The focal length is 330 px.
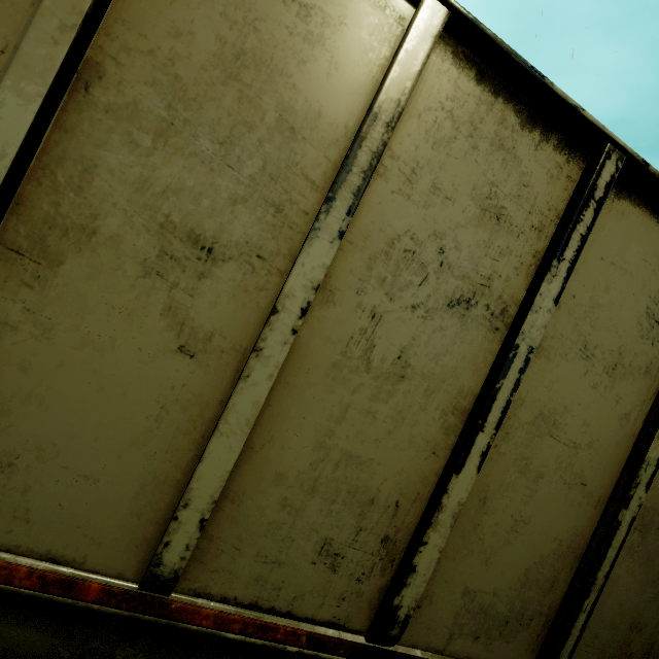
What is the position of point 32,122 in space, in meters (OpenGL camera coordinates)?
(-1.03, 0.72, -1.14)

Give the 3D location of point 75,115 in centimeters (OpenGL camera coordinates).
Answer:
(-95, 80, -123)

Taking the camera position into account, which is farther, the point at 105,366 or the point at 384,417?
the point at 384,417

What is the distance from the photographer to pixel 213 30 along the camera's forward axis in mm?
1307

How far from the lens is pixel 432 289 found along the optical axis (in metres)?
1.62

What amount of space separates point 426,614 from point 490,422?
1112mm

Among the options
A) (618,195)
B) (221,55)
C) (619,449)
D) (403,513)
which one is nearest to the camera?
(221,55)

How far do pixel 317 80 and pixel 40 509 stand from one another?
82.9 inches

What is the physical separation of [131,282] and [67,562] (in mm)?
1188

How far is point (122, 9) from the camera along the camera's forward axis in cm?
123

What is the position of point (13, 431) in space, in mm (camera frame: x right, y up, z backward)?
(-1224, -397, -1278)

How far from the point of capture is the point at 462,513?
5.82ft

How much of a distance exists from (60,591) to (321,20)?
2603 mm

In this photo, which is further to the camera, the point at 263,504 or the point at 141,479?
the point at 263,504

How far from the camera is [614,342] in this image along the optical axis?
6.23 ft

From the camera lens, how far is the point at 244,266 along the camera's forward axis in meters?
1.41

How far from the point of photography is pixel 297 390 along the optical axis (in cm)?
151

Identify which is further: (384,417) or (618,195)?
(618,195)

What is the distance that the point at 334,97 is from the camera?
143cm

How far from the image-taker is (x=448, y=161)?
1.58 meters

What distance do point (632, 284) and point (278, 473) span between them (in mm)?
2213

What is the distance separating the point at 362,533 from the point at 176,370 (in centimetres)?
121

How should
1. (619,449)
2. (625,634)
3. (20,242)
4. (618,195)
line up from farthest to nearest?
(625,634), (619,449), (618,195), (20,242)
